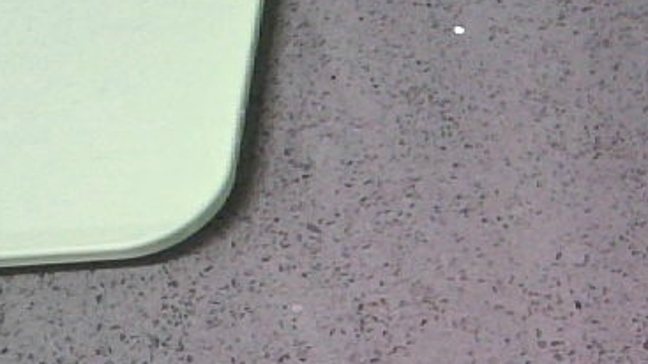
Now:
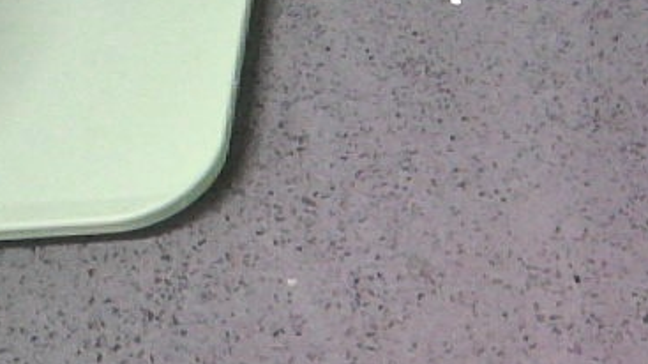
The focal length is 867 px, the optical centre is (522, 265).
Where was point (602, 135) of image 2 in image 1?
[603, 162]
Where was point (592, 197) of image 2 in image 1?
[593, 223]
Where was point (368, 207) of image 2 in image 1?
[372, 234]
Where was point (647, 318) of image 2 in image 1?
[647, 344]
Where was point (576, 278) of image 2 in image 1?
[577, 304]
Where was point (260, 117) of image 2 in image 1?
[266, 145]
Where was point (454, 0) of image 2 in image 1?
[457, 30]
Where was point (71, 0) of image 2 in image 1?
[80, 30]
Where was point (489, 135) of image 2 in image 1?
[492, 162]
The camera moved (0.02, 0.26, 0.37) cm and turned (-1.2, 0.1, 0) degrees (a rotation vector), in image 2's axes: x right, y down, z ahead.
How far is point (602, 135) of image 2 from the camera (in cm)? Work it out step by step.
In image 1: (603, 162)
Lens distortion: small
With the camera's turn undone = (603, 162) rotated by (1.2, -0.1, 0) degrees = (602, 144)
Disparity in y = 144 − 135 = 9 px, too small to triangulate
Depth ≈ 31.8 cm
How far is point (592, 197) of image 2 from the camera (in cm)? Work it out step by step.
In image 1: (593, 223)
Lens distortion: small
With the camera's turn undone = (593, 223) rotated by (1.2, -0.1, 0) degrees = (592, 205)
Disparity in y = 205 − 197 = 8 px, too small to triangulate
Depth ≈ 30.4 cm
